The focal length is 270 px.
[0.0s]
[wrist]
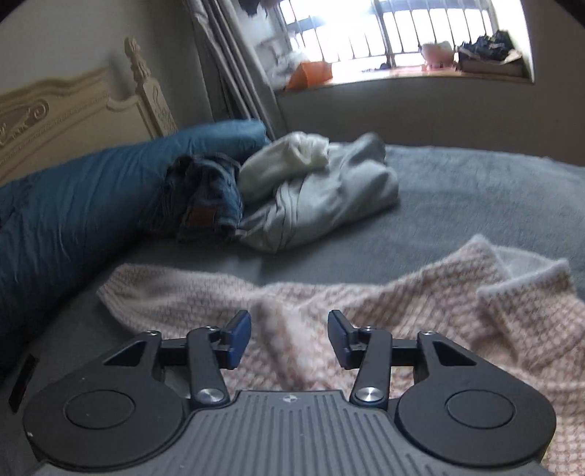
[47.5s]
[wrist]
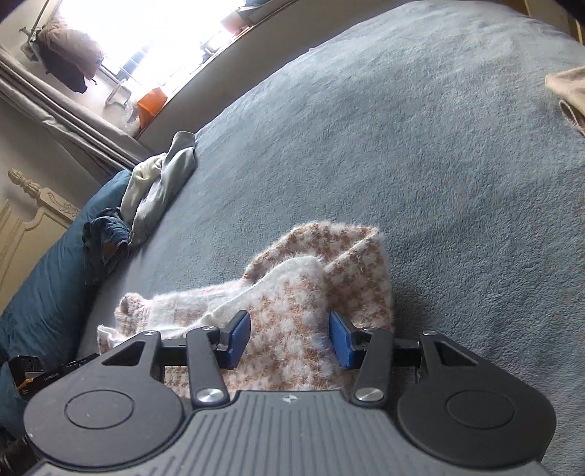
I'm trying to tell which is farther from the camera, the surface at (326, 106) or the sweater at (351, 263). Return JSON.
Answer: {"value": "surface at (326, 106)"}
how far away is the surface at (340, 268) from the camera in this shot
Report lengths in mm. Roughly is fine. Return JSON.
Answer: {"value_mm": 168}
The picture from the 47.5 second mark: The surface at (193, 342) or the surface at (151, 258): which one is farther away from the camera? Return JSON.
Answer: {"value": "surface at (151, 258)"}
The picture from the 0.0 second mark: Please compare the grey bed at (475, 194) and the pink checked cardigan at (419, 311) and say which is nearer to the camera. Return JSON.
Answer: {"value": "pink checked cardigan"}
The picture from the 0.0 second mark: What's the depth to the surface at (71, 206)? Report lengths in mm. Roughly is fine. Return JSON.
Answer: {"value_mm": 549}
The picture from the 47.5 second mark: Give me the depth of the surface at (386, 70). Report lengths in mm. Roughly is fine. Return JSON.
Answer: {"value_mm": 345}
